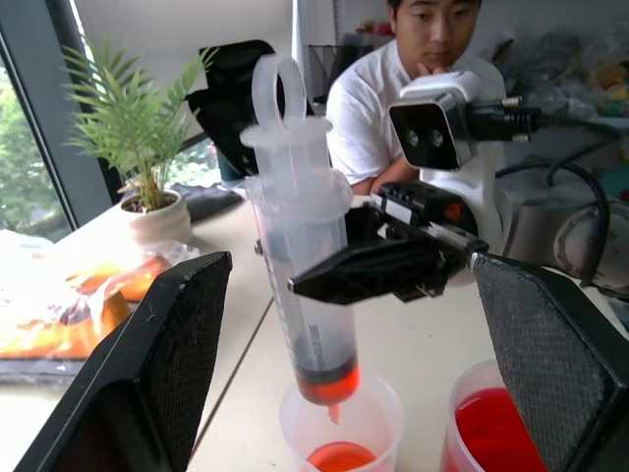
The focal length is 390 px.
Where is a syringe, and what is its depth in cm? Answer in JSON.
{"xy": [300, 197], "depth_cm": 16.5}
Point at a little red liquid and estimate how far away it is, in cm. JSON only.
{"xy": [337, 456], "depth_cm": 27.1}
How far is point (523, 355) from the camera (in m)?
0.08
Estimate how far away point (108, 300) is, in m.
0.36
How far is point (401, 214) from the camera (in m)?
0.21
